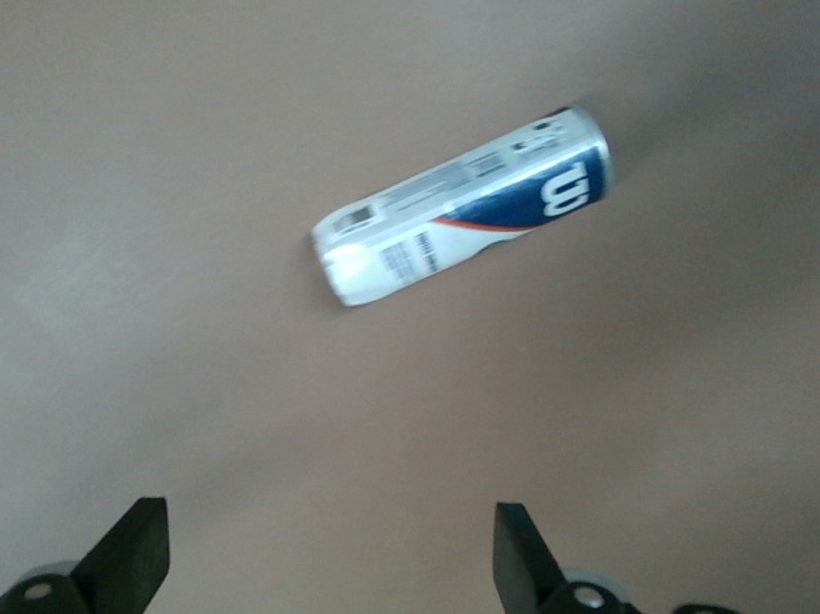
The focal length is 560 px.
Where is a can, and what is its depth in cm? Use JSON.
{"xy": [538, 173], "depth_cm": 38.3}
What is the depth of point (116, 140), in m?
0.439
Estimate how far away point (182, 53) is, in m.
0.423
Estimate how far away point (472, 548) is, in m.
0.548
